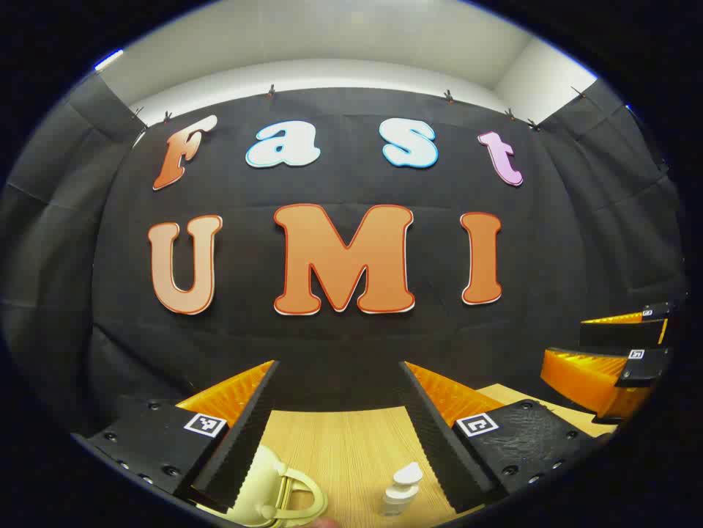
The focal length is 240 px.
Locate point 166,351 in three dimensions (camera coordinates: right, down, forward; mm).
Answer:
(-632, 339, 564)

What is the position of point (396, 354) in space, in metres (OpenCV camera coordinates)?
(0.138, 0.308, 0.649)

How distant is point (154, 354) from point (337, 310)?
70.0 cm

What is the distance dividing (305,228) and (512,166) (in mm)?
833

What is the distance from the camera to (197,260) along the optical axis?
606mm

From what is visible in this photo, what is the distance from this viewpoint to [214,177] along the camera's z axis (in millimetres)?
636

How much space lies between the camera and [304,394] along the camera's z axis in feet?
2.024

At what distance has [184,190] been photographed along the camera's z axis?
0.623 m

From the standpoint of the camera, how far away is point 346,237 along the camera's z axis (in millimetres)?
645

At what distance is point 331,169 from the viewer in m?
0.661

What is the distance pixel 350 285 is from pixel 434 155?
574mm

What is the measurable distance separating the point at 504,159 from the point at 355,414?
119.4cm

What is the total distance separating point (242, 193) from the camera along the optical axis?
0.639 m

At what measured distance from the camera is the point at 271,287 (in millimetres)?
626

